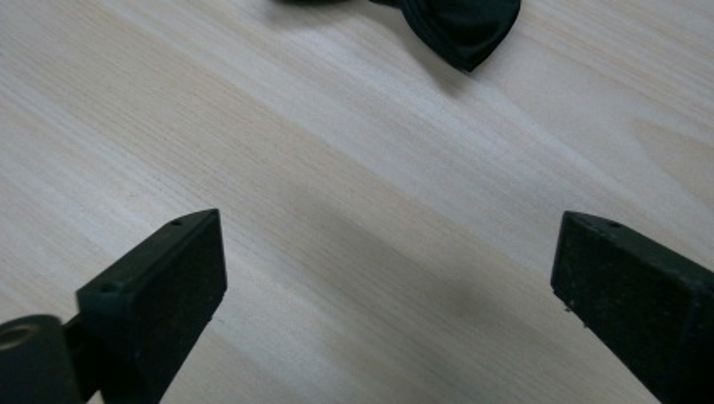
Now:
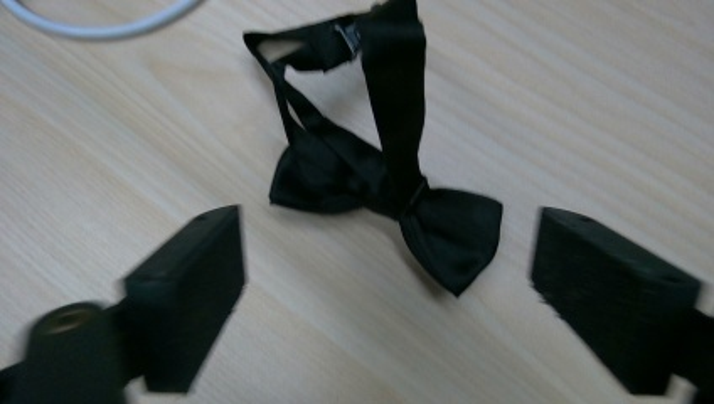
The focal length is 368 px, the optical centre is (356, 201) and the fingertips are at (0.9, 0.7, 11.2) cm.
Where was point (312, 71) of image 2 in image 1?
out of view
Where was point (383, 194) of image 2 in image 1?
out of view
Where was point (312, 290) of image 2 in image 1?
[305, 92]
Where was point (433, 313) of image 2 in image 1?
[444, 105]
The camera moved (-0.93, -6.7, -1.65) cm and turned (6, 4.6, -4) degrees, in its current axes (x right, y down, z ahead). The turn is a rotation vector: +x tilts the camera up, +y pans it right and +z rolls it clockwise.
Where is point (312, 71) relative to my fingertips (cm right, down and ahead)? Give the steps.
Match in image 1: out of view, so can't triangulate
Estimated depth ≈ 16.8 cm
Right of the camera = (x - centre x) * depth / focal length = (312 - 356) * 16.8 / 368 = -2.0 cm
Down from the camera = (y - centre y) * depth / focal length = (71 - 201) * 16.8 / 368 = -5.9 cm
Offset = (right, down, depth) - fingertips = (-2.0, -5.9, 16.8) - (0.9, 0.7, 11.2) = (-2.9, -6.6, 5.6) cm
Between the fingers? no
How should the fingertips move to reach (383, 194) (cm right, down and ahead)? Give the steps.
Match in image 1: out of view, so can't triangulate
Estimated depth ≈ 16.1 cm
Right of the camera = (x - centre x) * depth / focal length = (383 - 356) * 16.1 / 368 = 1.2 cm
Down from the camera = (y - centre y) * depth / focal length = (194 - 201) * 16.1 / 368 = -0.3 cm
Offset = (right, down, depth) - fingertips = (1.2, -0.3, 16.1) - (0.9, 0.7, 11.2) = (0.3, -1.0, 4.9) cm
Between the fingers? no
